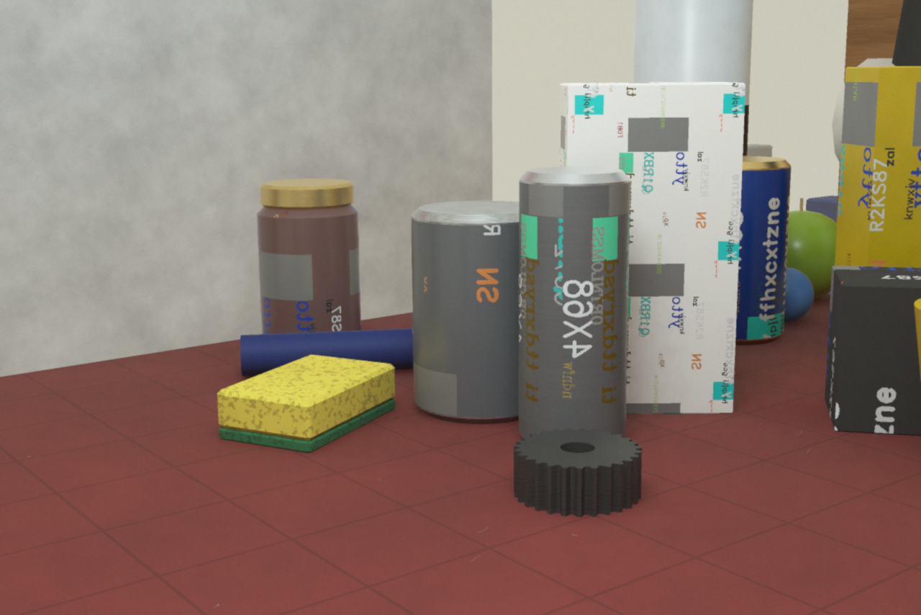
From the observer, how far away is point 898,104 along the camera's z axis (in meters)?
0.653

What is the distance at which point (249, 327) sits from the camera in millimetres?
1147

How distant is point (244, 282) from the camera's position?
3.726 feet

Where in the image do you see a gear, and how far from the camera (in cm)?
(577, 472), 47.8 cm

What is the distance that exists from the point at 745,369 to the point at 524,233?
23.0 cm

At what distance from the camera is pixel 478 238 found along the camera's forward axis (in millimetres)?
587

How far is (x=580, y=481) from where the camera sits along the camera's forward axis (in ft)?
1.568

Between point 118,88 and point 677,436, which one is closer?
point 677,436

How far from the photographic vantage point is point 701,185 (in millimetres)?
600

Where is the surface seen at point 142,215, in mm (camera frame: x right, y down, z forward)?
(-290, -84, 1063)

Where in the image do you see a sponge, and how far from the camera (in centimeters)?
[306,402], 56.2 centimeters

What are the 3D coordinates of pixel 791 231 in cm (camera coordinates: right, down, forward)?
(25.6, -5.9, 90.1)

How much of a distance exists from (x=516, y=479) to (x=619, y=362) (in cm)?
9.1

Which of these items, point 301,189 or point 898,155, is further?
point 301,189

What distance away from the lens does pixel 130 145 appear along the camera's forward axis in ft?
3.431

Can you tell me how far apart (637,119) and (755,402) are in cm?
17.4

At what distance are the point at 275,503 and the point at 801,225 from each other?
549 millimetres

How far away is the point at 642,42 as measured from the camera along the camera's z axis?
0.868 m
